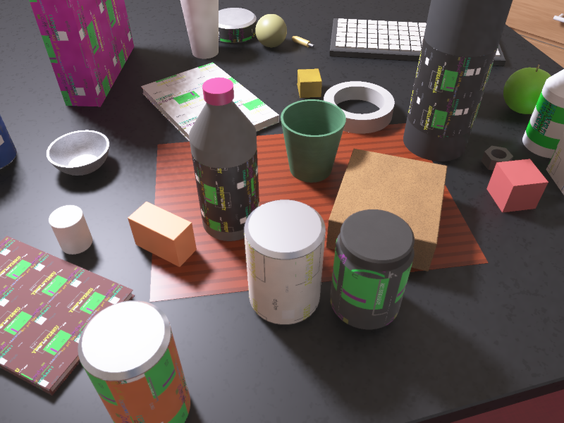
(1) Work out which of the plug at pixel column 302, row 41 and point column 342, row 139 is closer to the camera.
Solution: point column 342, row 139
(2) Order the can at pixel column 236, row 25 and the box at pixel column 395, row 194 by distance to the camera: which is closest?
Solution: box
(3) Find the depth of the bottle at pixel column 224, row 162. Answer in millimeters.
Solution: 514
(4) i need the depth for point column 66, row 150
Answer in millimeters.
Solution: 697
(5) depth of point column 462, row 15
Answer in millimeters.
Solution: 562
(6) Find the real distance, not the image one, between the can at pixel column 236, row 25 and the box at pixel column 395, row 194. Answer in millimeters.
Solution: 507
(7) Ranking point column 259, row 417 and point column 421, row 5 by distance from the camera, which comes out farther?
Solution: point column 421, row 5
